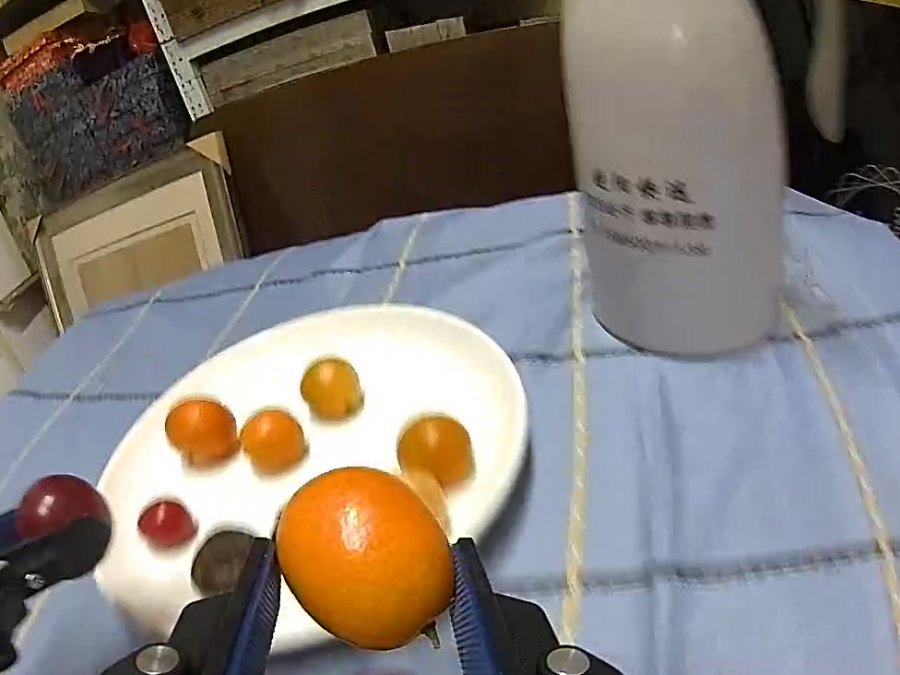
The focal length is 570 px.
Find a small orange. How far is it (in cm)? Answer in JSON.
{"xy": [271, 437], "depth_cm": 31.9}
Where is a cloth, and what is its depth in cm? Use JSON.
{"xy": [717, 554], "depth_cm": 20.9}
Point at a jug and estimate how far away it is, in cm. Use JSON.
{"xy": [676, 121], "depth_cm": 22.7}
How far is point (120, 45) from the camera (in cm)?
122.7
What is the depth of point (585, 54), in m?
0.244
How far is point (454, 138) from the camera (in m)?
1.000
